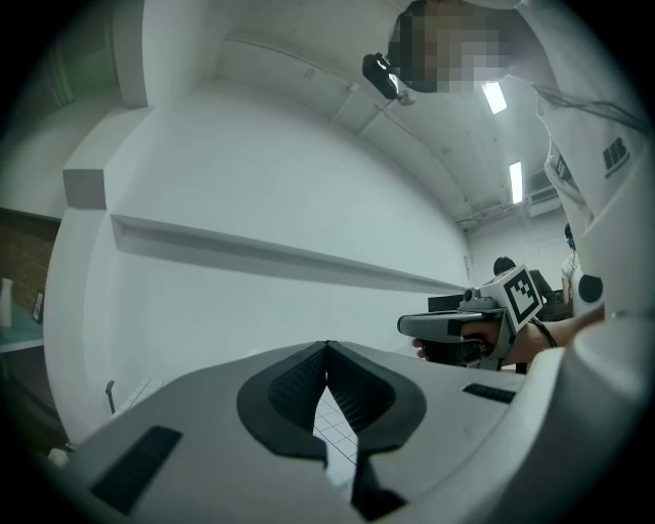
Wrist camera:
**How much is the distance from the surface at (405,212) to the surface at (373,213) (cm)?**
62.7 centimetres

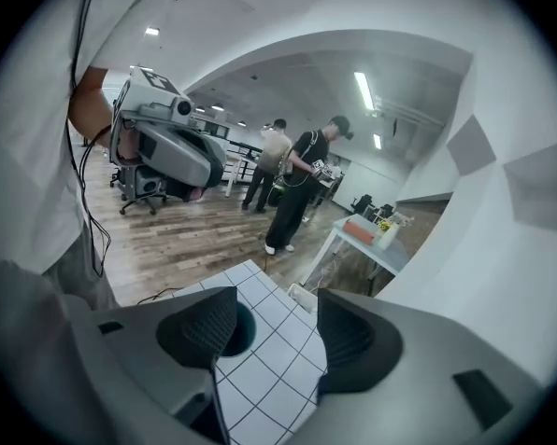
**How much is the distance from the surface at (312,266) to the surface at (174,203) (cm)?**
198.7 centimetres

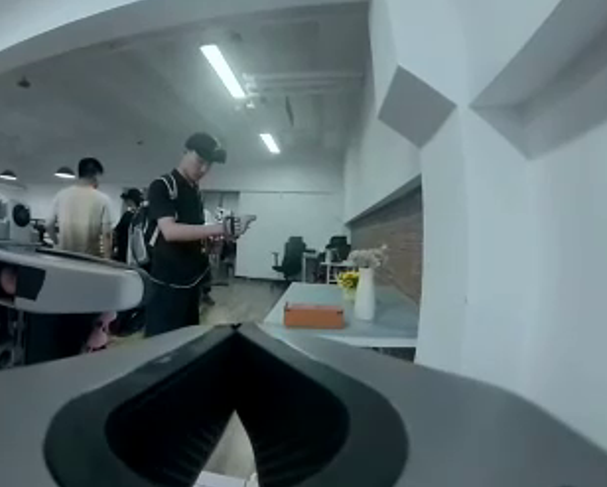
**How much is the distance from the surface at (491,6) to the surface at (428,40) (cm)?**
35.4 centimetres

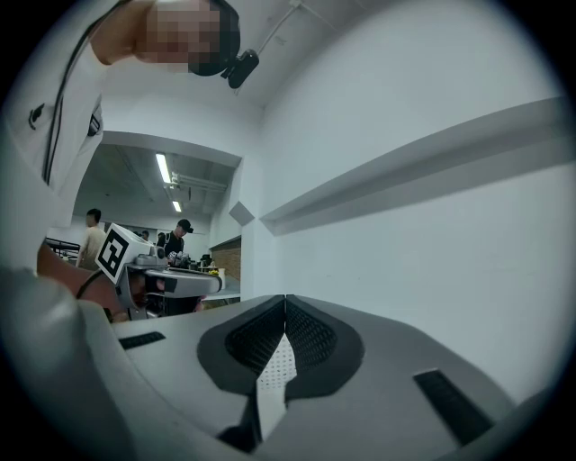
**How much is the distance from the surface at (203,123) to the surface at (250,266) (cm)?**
154.7 centimetres

